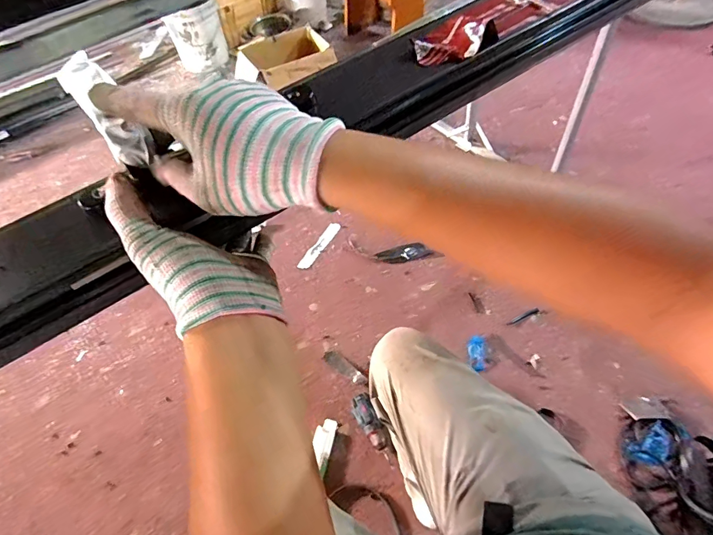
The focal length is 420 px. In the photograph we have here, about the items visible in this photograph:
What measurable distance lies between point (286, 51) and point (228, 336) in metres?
2.27

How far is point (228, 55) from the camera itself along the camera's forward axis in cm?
252.2

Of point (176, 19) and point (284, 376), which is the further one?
point (176, 19)

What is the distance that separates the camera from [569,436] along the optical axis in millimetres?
1114

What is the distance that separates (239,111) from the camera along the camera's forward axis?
0.843ft

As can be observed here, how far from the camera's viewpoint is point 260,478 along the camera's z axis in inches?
9.74

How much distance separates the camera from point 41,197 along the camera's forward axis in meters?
1.91

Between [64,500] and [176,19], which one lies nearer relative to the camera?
[64,500]

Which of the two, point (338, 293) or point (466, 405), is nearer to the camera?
point (466, 405)

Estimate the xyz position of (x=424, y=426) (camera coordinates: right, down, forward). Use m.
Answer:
(0.094, 0.221, 0.587)

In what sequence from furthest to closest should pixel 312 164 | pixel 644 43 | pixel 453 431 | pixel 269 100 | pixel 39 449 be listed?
pixel 644 43 → pixel 39 449 → pixel 453 431 → pixel 269 100 → pixel 312 164

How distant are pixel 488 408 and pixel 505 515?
0.12 meters

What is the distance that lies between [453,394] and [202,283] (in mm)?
419

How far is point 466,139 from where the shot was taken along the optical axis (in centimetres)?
182.3

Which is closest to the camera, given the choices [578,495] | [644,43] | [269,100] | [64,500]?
[269,100]

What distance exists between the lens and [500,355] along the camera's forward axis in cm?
126.0

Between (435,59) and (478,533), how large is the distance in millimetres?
500

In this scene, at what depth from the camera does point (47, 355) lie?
1.39m

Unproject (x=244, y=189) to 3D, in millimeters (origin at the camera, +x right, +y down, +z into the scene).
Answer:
(-69, -48, 261)

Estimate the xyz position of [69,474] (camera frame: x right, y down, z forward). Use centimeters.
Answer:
(-75.8, 54.7, 110.5)

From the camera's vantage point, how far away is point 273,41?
2269 millimetres

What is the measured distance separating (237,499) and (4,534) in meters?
1.34

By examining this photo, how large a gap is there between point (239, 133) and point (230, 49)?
2.70 m
